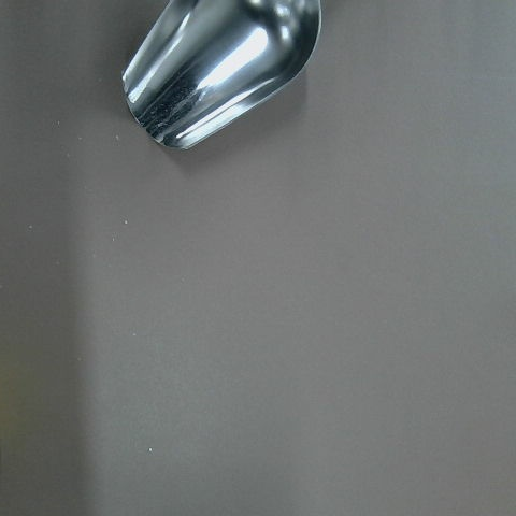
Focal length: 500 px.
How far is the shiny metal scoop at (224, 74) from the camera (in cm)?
35.0
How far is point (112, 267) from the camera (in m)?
0.38
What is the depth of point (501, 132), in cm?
38.9
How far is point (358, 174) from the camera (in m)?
0.39
